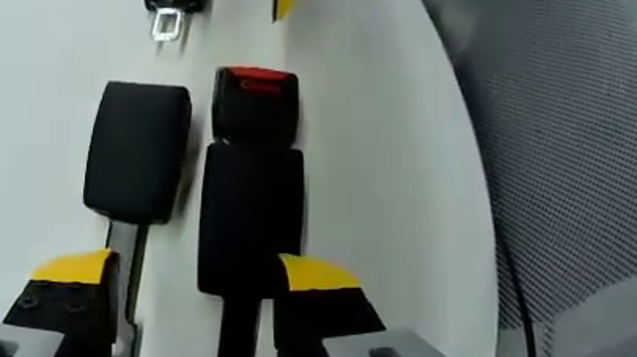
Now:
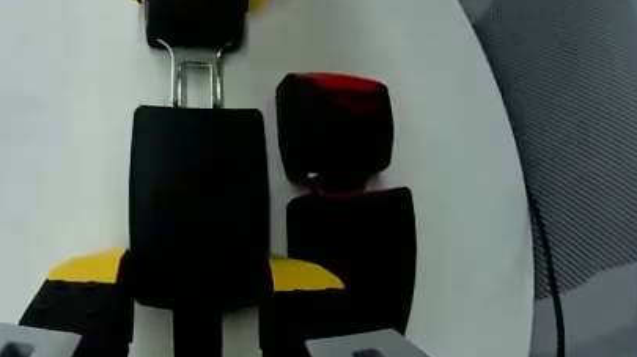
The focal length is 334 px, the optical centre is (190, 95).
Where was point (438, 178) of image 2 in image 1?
[366, 167]
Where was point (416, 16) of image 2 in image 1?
[374, 33]
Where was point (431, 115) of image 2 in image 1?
[369, 114]
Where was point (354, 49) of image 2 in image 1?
[299, 58]
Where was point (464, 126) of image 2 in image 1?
[409, 127]
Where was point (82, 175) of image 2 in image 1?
[74, 129]
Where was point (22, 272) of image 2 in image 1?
[20, 188]
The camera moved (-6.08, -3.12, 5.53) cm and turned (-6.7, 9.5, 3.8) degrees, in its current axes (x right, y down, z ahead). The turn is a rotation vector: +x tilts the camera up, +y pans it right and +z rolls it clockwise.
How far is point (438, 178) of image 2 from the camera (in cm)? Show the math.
In image 1: (366, 167)
Lens distortion: too large to triangulate
Estimated depth: about 14.7 cm
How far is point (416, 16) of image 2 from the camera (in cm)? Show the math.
In image 1: (374, 33)
Lens distortion: too large to triangulate
Estimated depth: about 20.2 cm
